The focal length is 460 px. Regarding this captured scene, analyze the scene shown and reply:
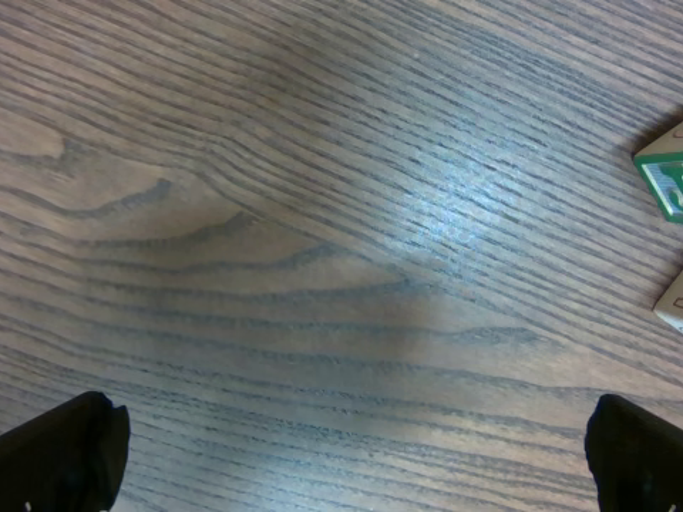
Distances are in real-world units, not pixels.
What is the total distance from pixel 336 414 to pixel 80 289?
0.353ft

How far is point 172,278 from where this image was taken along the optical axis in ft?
0.561

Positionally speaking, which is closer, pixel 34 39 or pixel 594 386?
pixel 34 39

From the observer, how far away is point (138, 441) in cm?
17.9

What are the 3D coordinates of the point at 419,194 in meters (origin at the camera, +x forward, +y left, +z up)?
(0.169, -0.028, 0.023)

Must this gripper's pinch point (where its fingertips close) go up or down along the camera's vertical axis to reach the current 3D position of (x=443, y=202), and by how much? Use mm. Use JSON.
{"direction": "up", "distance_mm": 53}

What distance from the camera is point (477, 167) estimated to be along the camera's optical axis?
168mm

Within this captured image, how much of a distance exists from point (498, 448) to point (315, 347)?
0.084 m

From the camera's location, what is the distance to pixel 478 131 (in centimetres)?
16.7

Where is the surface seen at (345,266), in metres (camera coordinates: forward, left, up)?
(0.172, -0.001, -0.004)

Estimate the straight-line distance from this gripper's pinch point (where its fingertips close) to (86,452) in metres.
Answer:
0.047

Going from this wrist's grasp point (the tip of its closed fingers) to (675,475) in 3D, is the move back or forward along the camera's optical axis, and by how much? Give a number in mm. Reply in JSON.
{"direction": "back", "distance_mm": 26}

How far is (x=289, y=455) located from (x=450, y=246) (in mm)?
102

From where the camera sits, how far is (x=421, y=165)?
0.168 metres

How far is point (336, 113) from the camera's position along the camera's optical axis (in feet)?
0.540

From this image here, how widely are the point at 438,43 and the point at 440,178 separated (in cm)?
4.7

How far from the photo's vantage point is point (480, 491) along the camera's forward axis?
0.606 feet

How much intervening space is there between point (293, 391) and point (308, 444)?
2.2cm

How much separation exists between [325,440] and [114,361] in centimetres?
8.6

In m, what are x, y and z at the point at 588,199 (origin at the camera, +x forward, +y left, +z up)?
(0.170, -0.091, 0.021)

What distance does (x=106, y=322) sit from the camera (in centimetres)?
17.3

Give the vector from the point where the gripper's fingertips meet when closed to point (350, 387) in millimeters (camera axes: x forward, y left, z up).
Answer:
(83, -5, -17)

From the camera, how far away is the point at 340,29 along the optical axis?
161mm
